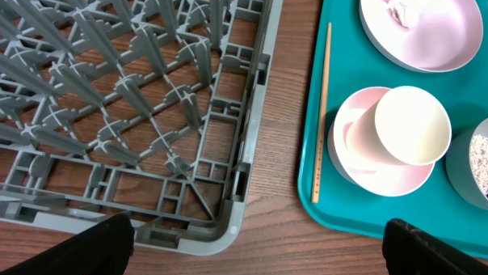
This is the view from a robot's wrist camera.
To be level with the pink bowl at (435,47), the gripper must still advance 12.6 inches.
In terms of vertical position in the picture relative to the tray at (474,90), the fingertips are further down.
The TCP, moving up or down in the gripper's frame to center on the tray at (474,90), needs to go 1.3 inches down.
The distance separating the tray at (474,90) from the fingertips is 16.8 inches.
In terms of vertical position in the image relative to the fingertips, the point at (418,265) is further down.
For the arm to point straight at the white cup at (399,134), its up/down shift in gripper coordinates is 1.2 inches down.
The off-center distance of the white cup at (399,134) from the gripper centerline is 5.0 inches right.
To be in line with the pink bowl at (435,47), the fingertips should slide 9.9 inches right.
